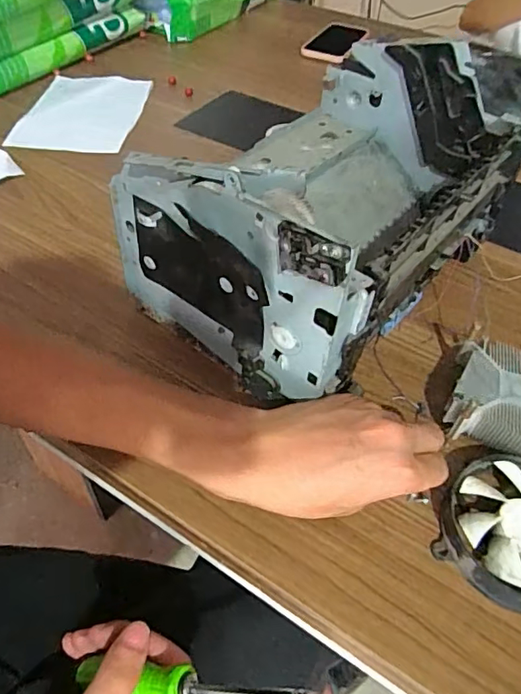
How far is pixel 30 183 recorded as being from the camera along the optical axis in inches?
22.99

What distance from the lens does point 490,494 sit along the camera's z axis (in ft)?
1.17

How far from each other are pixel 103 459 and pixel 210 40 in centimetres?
77.7

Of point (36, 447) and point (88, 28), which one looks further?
point (36, 447)

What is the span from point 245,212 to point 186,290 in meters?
0.10

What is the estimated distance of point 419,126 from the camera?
19.61 inches

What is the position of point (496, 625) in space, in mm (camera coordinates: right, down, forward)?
(141, 167, 330)

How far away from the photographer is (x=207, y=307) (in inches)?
14.27

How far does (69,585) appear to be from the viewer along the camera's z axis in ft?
1.58

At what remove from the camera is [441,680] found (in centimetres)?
30.9

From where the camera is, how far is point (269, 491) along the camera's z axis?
0.30 m

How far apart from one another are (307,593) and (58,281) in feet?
1.13

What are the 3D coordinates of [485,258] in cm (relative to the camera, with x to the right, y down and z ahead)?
(23.0, -9.2, 54.4)

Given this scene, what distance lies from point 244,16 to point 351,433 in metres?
0.92

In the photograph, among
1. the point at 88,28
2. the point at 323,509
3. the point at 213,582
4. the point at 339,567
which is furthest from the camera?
the point at 88,28

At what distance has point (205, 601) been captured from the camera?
397 millimetres

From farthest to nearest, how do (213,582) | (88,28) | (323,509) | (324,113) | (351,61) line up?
(88,28)
(324,113)
(351,61)
(213,582)
(323,509)

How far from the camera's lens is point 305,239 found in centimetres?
25.9

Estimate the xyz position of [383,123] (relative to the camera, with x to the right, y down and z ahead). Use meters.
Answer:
(0.122, -0.225, 0.522)

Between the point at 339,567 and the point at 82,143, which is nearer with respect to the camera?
the point at 339,567

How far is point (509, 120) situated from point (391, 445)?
1.027 ft

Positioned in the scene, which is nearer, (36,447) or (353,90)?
(353,90)

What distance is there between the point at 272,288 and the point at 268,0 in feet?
3.14
